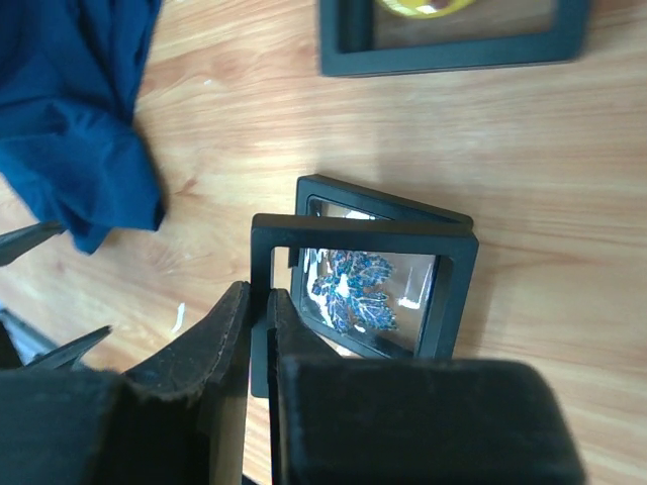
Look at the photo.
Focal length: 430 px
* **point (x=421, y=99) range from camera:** 14.8 centimetres.
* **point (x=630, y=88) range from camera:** 11.6 centimetres.
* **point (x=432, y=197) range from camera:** 15.6 centimetres.
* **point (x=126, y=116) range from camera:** 25.1 centimetres.
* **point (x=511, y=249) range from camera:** 14.5 centimetres.
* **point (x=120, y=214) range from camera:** 25.8 centimetres.
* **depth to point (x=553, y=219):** 13.5 centimetres.
